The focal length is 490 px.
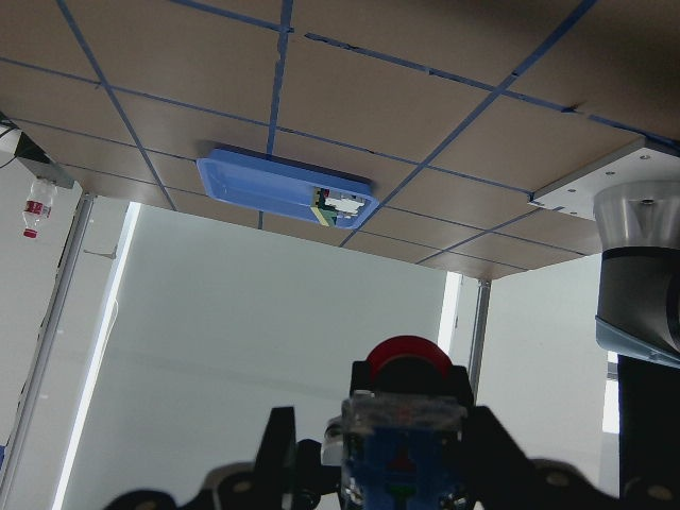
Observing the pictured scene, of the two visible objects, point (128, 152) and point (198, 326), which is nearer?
point (128, 152)

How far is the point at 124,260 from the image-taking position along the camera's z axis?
7.589ft

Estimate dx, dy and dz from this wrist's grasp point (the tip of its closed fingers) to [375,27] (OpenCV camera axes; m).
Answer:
(0.017, -0.277, 0.314)

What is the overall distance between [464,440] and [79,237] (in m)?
1.40

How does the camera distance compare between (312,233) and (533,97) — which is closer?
(533,97)

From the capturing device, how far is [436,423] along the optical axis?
142 millimetres

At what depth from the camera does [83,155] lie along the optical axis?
103.5cm

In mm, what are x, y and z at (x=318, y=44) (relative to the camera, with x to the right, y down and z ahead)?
(-29, -218, 516)

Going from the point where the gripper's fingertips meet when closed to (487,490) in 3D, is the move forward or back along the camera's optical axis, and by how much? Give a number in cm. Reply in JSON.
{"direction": "back", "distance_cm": 4.8}

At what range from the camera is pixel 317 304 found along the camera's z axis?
2382 mm

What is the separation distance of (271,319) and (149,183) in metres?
1.30

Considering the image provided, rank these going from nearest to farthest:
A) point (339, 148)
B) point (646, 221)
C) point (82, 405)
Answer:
point (646, 221) < point (339, 148) < point (82, 405)

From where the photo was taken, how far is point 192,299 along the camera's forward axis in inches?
91.77

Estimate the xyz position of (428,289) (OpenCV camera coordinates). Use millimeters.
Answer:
(409, 187, 2439)

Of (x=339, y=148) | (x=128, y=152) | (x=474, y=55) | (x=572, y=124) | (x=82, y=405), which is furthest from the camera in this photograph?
(x=82, y=405)

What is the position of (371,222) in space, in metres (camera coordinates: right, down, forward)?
(0.059, -0.069, 1.153)

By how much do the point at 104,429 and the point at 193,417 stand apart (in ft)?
1.33

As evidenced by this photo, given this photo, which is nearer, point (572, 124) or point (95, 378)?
point (572, 124)

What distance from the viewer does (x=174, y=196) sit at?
1232 mm

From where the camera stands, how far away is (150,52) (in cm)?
59.1

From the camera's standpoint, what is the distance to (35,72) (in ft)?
2.27

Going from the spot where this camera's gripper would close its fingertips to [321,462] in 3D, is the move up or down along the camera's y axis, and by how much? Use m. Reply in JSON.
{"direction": "down", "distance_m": 0.023}

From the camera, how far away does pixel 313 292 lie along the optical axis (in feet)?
7.82

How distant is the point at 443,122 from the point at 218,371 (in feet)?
6.50

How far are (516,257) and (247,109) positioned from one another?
0.81 m

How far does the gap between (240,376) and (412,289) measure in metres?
0.93

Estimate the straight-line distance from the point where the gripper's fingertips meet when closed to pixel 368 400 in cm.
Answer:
1.5
